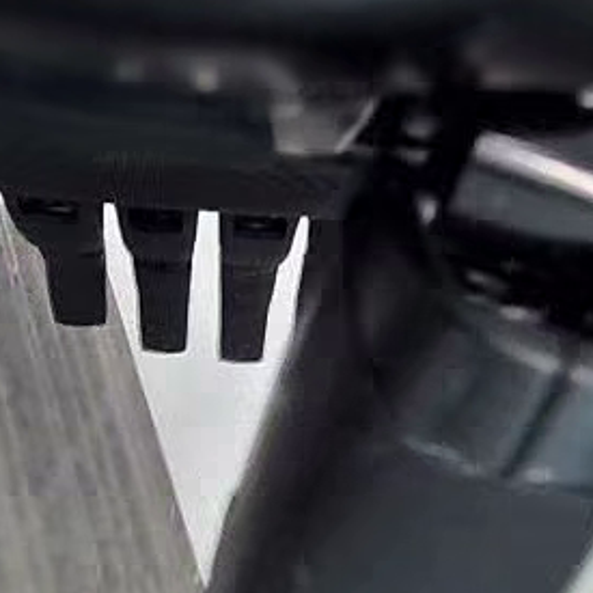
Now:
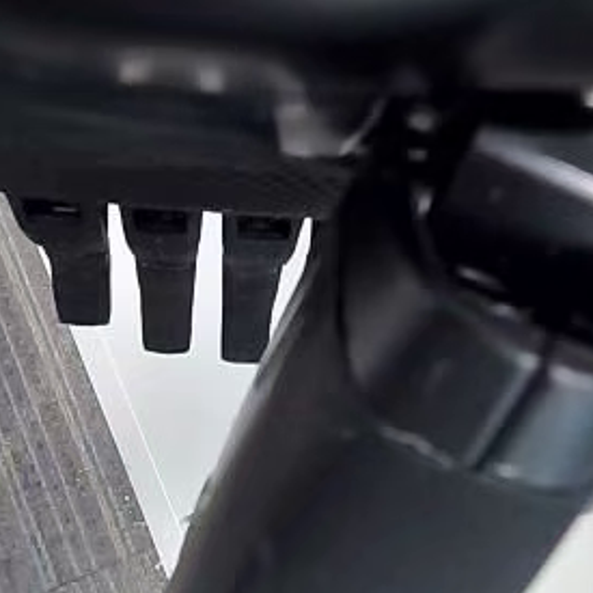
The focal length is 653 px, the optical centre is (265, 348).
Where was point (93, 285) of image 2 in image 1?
on the gripper
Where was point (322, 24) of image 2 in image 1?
on the gripper
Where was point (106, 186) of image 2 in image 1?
on the gripper
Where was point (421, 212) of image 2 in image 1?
on the gripper
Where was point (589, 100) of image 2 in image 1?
on the gripper
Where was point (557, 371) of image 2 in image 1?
on the gripper
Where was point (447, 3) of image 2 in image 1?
on the gripper
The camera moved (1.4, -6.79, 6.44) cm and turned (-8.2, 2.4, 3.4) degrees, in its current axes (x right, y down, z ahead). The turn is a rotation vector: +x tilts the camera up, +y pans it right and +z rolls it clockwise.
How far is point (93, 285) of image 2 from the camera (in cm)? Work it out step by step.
Same point in image 1: it moves with the camera, so can't triangulate
Depth ≈ 14.7 cm
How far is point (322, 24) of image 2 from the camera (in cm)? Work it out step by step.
Same point in image 1: it moves with the camera, so can't triangulate
Depth ≈ 4.9 cm
